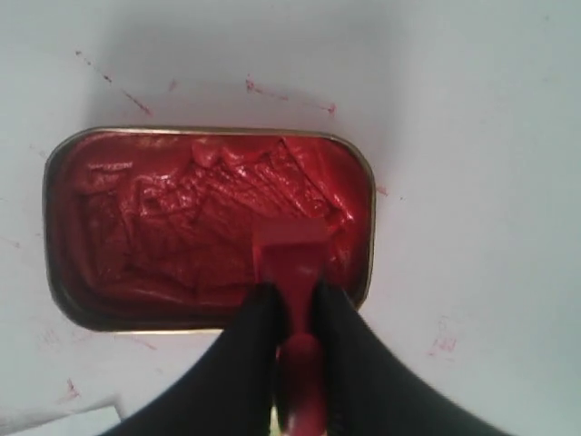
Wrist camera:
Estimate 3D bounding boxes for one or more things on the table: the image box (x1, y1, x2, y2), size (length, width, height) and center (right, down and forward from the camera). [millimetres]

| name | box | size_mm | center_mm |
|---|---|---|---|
| rectangular metal tray | [43, 126, 376, 333] | [142, 88, 21] | [-33, 5, 198] |

